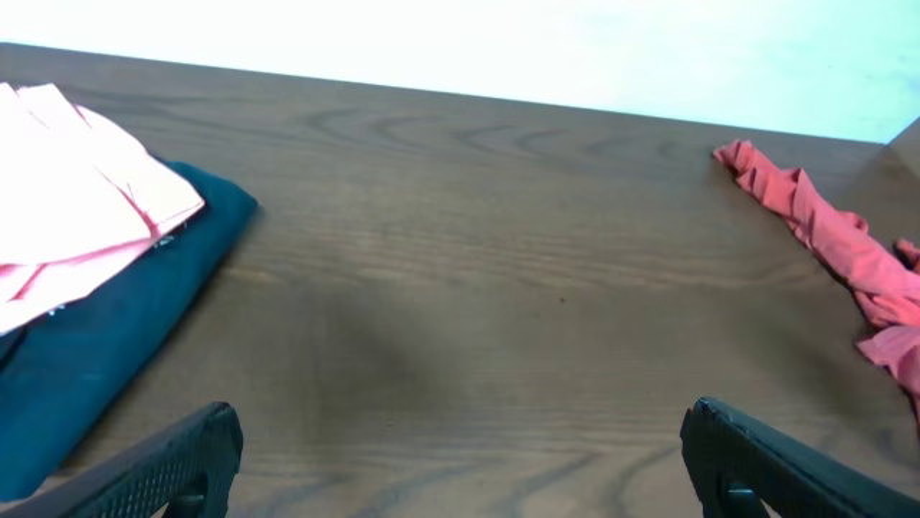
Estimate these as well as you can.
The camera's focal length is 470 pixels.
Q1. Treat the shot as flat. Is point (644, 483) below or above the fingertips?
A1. below

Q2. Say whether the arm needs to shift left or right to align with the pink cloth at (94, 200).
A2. left

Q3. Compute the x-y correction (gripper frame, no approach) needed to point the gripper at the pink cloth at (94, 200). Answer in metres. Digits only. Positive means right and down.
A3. (-0.251, 0.030)

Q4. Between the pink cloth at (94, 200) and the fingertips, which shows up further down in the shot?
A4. the fingertips

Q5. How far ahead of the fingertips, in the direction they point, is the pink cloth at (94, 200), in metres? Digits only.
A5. 0.228

